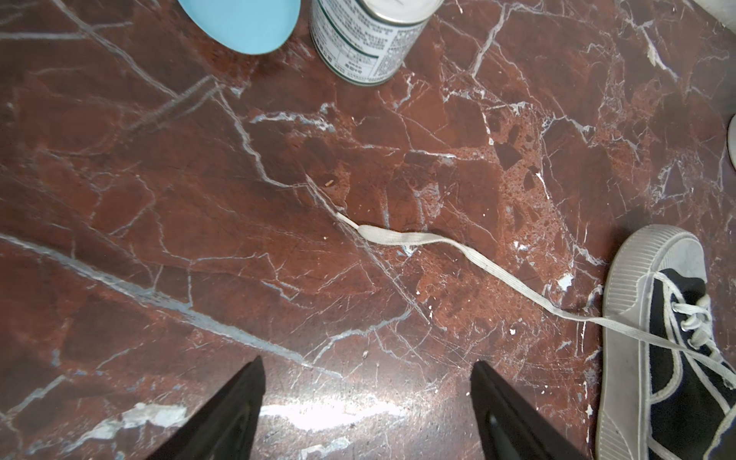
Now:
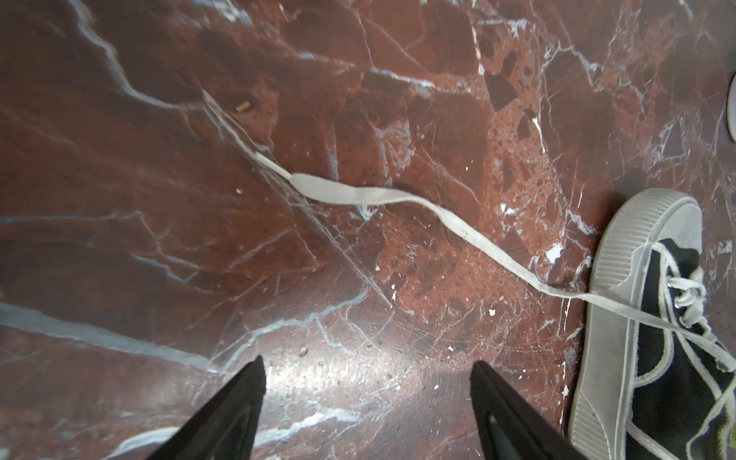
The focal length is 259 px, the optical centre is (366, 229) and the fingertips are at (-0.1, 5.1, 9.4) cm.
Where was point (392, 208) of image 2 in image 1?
[427, 247]
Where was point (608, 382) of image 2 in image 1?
[626, 400]
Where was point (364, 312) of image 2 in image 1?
[409, 327]
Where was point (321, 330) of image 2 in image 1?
[378, 339]
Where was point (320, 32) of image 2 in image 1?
[377, 130]
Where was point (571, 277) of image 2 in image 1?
[584, 303]
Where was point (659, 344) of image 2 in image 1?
[669, 363]
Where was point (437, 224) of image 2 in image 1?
[463, 258]
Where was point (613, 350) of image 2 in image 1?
[629, 370]
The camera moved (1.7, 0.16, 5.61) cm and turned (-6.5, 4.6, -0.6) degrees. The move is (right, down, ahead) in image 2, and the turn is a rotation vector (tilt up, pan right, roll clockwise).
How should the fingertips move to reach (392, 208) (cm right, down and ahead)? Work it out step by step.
Same point in image 1: (427, 247)
Lens distortion: small, but non-square pixels can throw off triangulation
Depth by eye ~ 15.5 cm
Right of the camera ~ 1.5 cm
Down from the camera ~ -1.1 cm
Offset = (right, down, depth) - fingertips = (1.5, -1.1, 15.5) - (-0.1, 5.1, 9.4) = (1.6, -6.2, 6.1) cm
Between the fingers? no
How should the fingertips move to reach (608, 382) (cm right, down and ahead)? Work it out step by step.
Same point in image 1: (626, 400)
Lens distortion: small
With the camera's turn undone = (626, 400) rotated by (6.5, -4.6, 0.6) degrees = (572, 353)
Disparity in x = 572 - 608 = -36 px
Pixels from centre = 572 - 366 = 206 px
Depth = (focal length * move right - pixels from centre * move ahead) / disparity = (259 * 1.7 - 206 * 5.61) / (-36) = (440.3 - 1155.66) / (-36) = -715.36 / (-36) = 19.9 cm
Right of the camera ~ 18.7 cm
Down from the camera ~ 11.0 cm
Offset = (right, down, depth) - fingertips = (18.7, 11.0, 19.9) - (-0.1, 5.1, 9.4) = (18.8, 5.9, 10.5) cm
Between the fingers? no
